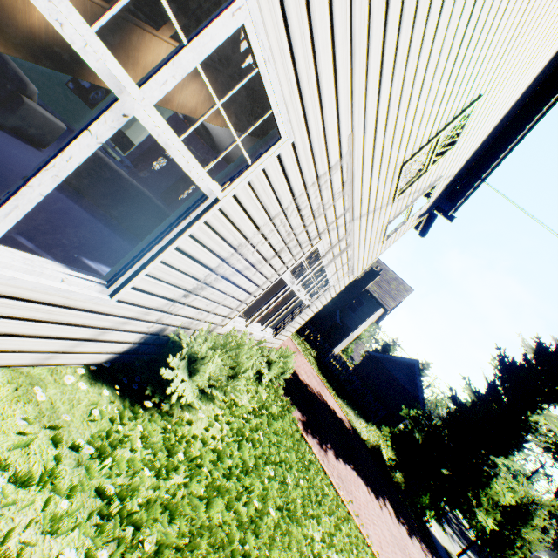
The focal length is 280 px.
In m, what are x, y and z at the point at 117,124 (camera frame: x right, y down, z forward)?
(-0.85, -0.81, 1.47)

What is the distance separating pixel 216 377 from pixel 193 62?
329 cm

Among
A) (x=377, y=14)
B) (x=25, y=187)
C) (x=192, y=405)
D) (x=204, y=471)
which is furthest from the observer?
(x=192, y=405)

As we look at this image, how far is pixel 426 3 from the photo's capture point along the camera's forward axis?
2186mm

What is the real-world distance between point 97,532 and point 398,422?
81.4 ft

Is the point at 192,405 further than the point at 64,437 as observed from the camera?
Yes

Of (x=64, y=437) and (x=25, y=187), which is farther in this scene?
(x=64, y=437)

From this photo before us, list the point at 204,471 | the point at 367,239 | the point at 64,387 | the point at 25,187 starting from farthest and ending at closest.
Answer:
the point at 367,239, the point at 204,471, the point at 64,387, the point at 25,187

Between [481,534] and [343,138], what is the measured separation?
79.2 feet

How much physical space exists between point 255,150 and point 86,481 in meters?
2.82

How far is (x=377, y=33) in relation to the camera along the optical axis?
2088mm

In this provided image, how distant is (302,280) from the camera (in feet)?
17.0

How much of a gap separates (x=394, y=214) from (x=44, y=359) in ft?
19.9

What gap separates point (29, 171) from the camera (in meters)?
4.79

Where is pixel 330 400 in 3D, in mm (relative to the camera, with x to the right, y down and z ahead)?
(2940, 6893, 15812)

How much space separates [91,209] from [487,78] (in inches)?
285

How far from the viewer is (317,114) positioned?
230 cm

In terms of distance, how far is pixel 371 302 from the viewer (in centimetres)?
2492

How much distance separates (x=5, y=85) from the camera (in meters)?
4.88

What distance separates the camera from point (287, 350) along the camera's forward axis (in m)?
7.99

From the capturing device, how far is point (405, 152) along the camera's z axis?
3.98 meters

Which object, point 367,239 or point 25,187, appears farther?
point 367,239

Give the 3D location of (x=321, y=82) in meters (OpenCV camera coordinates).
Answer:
(0.32, -1.47, 2.08)
